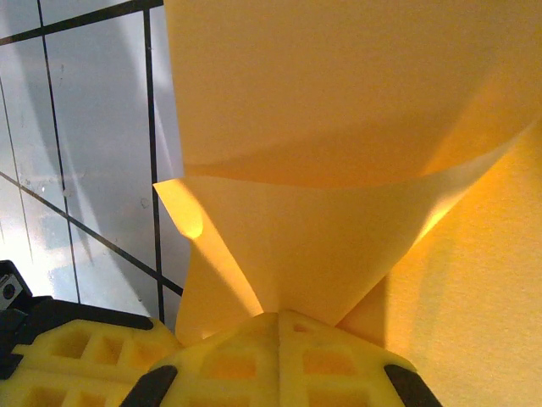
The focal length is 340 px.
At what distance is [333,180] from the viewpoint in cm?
7.4

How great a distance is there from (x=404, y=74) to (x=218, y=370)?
67mm

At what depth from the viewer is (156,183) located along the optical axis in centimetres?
12.5

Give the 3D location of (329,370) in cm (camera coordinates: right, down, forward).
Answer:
(1.3, 3.5, 7.1)

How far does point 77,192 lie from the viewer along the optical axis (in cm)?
18.1

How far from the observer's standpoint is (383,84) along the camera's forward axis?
0.209 feet

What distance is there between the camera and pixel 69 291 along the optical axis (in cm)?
22.7

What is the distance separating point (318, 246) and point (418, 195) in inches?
1.04

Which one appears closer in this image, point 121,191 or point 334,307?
point 334,307

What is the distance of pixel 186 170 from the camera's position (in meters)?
0.110

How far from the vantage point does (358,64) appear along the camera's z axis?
66mm

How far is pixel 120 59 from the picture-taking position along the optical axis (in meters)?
0.125

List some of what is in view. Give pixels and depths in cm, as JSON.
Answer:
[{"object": "paper", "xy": [339, 127], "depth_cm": 7.1}]

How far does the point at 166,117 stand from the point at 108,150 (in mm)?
49

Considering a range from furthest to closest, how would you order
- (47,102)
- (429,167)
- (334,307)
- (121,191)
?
(47,102), (121,191), (334,307), (429,167)

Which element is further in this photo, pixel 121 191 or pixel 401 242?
pixel 121 191

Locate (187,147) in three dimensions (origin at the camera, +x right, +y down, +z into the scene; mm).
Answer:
(-27, -19, 107)
